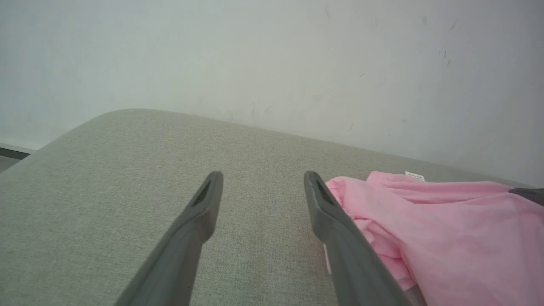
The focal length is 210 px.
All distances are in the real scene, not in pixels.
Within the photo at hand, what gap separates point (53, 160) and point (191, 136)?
179 mm

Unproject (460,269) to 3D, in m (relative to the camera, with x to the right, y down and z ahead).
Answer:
(0.165, 0.105, 0.176)

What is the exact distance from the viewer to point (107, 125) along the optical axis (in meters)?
0.36

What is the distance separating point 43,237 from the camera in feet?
0.58

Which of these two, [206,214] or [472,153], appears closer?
[206,214]

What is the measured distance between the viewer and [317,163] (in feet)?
1.11

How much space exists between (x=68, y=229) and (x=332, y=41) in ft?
1.73

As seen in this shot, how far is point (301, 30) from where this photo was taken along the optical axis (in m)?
0.46

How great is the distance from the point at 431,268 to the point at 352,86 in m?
0.43

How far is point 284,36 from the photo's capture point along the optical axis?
0.47m

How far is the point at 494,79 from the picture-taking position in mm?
478

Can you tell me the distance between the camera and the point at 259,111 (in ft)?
1.87

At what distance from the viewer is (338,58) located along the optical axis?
483mm

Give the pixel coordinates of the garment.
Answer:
[446,221]

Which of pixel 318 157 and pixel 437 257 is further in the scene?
pixel 318 157

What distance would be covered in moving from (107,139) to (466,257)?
464 mm

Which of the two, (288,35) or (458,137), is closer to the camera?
(288,35)

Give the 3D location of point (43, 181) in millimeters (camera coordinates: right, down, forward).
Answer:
(-262, 37, 231)
